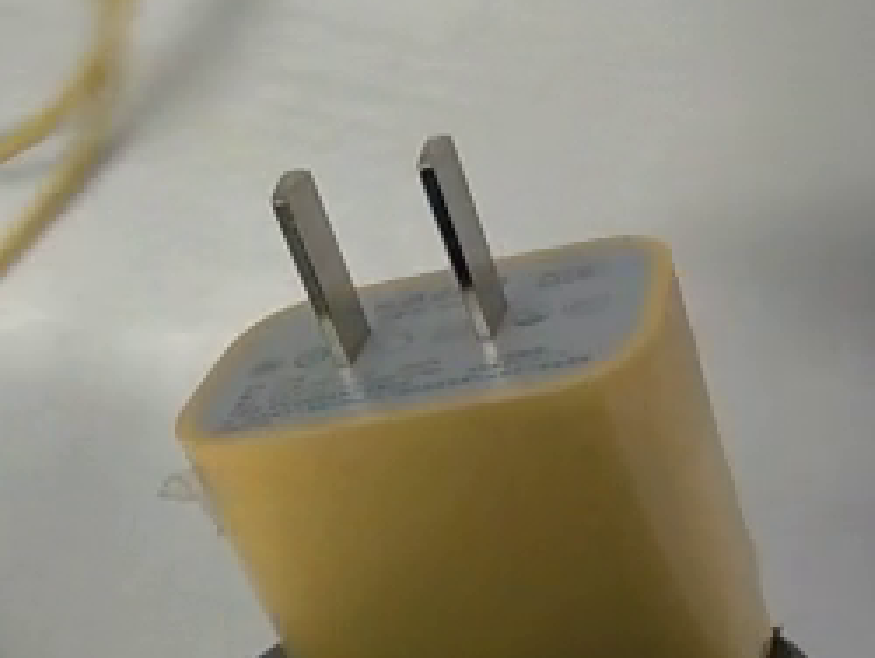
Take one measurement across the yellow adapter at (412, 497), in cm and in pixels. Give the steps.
True size: about 4.1 cm
Edges: (235, 546), (711, 415)
Size in the image = sqrt((711 - 235)^2 + (546 - 415)^2) = 494 px
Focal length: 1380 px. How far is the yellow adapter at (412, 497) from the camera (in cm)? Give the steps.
Depth = focal length * true size / size in the image = 1380 * 4.1 / 494 = 11.5 cm
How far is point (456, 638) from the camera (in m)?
0.12
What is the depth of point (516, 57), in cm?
20.9
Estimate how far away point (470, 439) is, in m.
0.10
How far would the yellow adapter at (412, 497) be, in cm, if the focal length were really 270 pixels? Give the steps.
Depth = focal length * true size / size in the image = 270 * 4.1 / 494 = 2.2 cm
